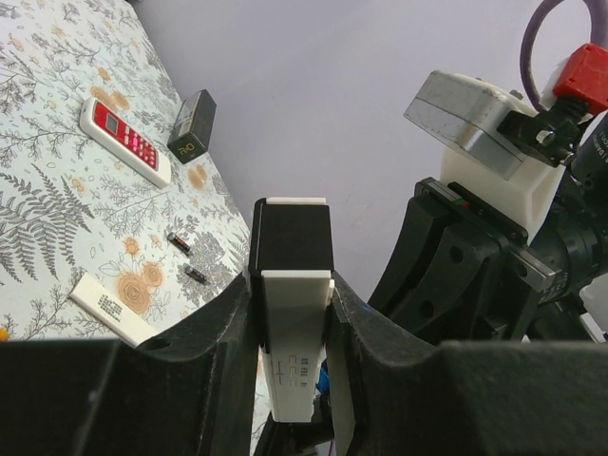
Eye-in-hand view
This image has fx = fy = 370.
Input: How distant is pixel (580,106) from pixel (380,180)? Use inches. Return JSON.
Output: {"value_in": 23.8}
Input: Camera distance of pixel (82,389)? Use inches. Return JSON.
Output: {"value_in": 1.3}
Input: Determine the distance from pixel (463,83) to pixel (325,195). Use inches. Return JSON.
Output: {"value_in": 23.9}
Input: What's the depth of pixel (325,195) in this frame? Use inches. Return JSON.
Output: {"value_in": 29.5}
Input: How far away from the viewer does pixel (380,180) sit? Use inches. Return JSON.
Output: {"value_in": 28.7}
